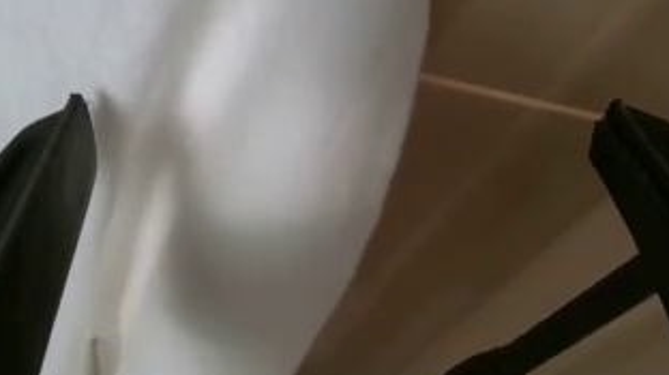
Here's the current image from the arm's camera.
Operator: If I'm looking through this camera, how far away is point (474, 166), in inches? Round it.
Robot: 29 in.
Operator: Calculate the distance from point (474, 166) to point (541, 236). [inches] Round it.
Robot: Best guess: 4 in.
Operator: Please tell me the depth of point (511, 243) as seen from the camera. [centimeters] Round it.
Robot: Looks like 69 cm.
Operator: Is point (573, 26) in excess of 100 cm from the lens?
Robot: Nope.
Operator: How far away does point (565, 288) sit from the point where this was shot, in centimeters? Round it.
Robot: 63 cm.
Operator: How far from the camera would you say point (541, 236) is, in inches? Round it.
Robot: That's 26 in.
